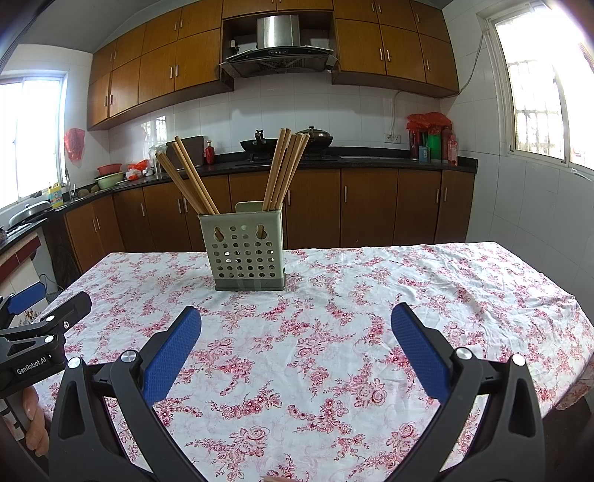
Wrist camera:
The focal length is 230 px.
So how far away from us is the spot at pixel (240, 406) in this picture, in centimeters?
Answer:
18.7
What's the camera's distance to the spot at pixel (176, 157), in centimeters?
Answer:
185.4
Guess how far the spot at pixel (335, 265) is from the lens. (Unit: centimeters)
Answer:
46.3
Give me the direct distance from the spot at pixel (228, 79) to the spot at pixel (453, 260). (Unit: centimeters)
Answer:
200.8
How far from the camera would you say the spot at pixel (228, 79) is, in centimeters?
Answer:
152.5
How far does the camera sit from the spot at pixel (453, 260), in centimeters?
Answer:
45.0
